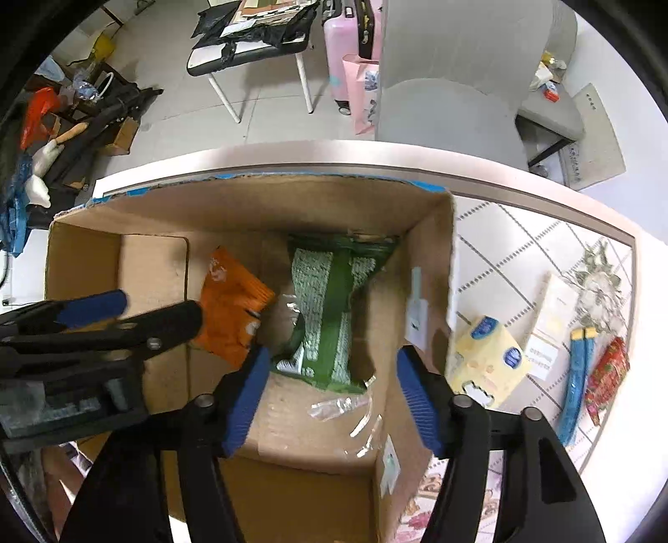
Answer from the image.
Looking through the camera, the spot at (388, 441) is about 18 cm away.
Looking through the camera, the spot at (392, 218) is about 16 cm away.
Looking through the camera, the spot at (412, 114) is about 50 cm away.
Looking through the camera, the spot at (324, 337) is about 16 cm away.
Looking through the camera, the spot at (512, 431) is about 6 cm away.
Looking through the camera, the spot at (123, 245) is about 23 cm away.
